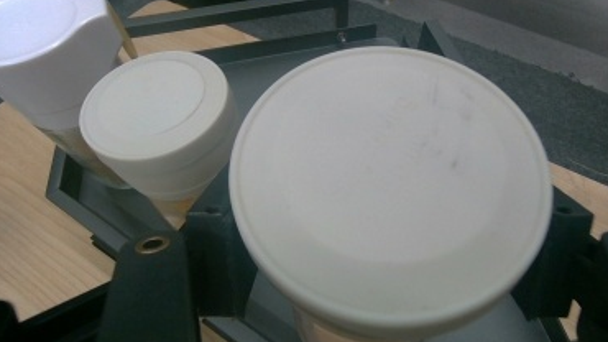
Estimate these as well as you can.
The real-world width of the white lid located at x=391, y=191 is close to 6 centimetres.
